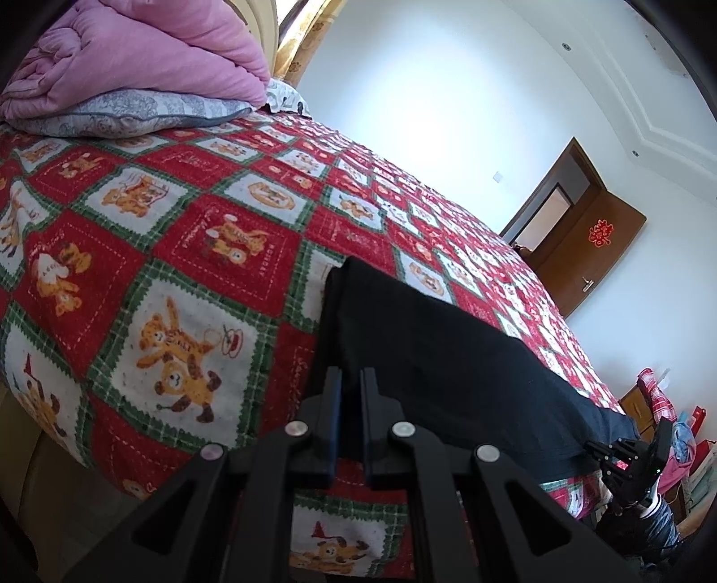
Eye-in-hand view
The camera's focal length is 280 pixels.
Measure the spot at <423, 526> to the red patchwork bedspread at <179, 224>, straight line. 20.3 centimeters
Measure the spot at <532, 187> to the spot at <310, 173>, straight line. 275.0 centimeters
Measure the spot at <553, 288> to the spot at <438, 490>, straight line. 323.2 centimeters
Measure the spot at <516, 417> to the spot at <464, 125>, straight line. 246.8 centimeters
